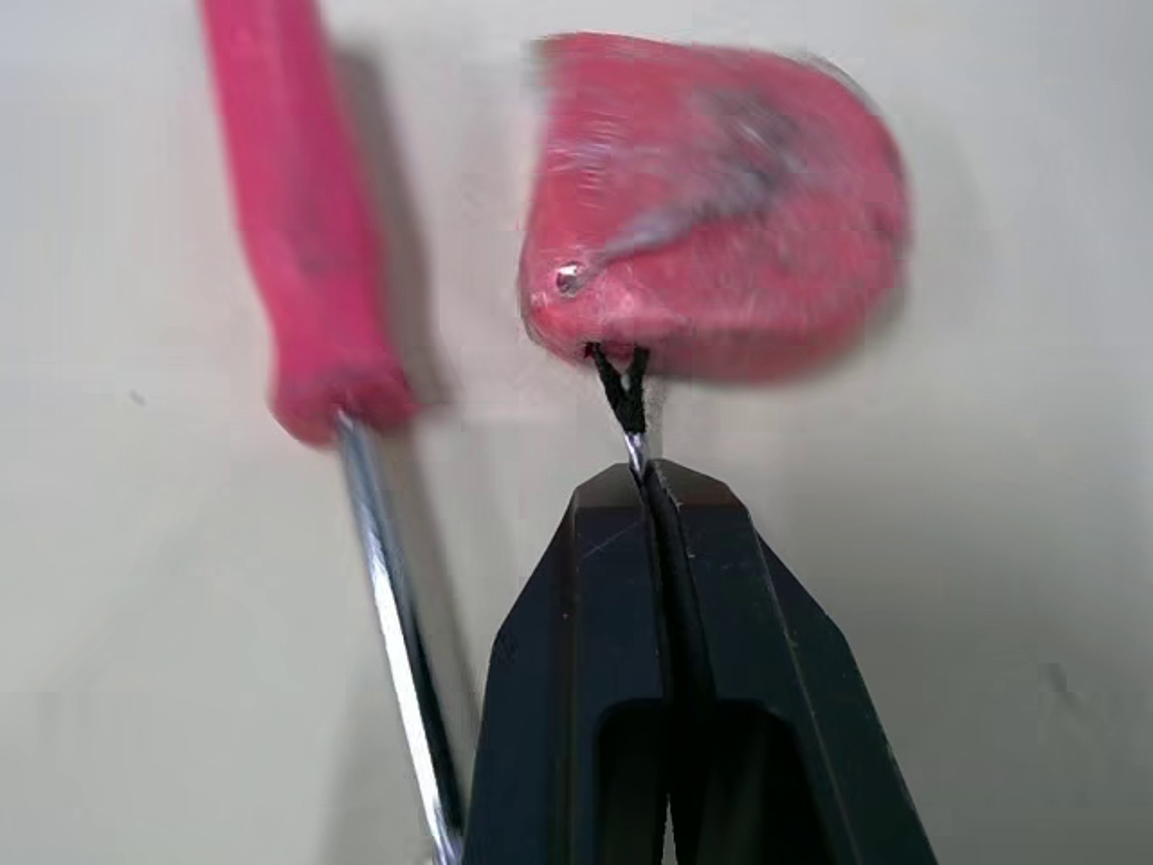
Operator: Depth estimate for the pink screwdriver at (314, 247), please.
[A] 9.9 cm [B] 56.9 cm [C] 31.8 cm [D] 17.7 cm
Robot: A
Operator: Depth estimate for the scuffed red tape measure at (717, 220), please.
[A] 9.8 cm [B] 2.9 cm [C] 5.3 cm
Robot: A
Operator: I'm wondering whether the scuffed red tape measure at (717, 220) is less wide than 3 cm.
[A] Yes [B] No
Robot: B
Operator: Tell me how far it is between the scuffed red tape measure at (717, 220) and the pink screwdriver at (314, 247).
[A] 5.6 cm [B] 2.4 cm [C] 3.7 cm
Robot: A
